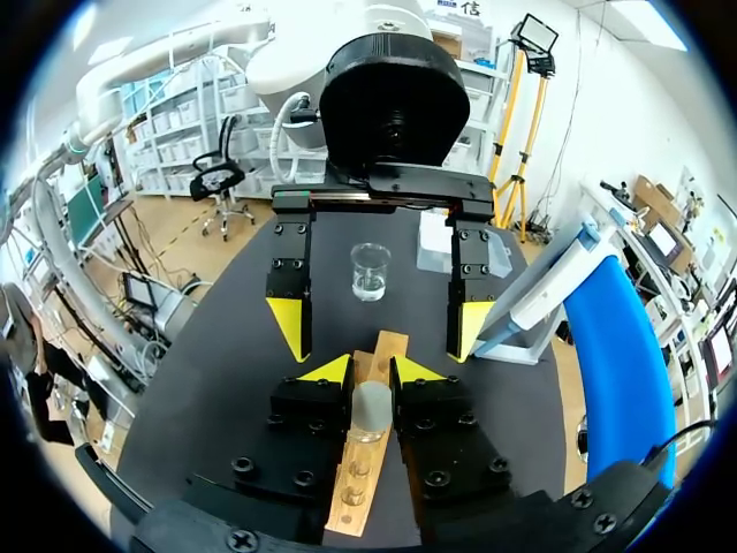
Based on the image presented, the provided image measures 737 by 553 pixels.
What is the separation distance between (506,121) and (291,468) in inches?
68.83

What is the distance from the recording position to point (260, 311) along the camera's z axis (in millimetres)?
394

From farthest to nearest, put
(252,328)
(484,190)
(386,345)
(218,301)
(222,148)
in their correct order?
(222,148), (218,301), (252,328), (386,345), (484,190)

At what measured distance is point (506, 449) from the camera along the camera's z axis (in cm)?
23.2

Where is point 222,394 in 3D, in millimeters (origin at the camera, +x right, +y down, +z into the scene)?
(-222, 186, 274)

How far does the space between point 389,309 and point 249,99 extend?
208.3 centimetres

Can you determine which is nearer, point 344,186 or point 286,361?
point 344,186

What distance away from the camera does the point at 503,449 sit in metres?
0.232

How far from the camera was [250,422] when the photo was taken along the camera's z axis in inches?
9.96

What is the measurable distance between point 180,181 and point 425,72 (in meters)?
3.309

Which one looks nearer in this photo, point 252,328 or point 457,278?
point 457,278

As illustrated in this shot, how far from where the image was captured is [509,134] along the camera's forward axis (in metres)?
1.653

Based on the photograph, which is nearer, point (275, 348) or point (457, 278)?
point (457, 278)

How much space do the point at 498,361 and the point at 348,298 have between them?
0.284 m

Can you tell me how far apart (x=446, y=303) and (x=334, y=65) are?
41.8cm

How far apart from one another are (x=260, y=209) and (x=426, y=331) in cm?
218.7

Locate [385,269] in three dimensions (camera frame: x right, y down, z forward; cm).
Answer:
(1.9, 0.1, 38.7)

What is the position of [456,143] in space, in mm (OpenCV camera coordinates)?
(573, -859, 1444)

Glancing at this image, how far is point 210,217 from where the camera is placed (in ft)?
6.587

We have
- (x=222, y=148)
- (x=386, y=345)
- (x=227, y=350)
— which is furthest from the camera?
(x=222, y=148)

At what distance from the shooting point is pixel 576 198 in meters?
1.834

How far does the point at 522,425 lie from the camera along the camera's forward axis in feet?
0.839

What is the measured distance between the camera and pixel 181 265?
4.916 feet
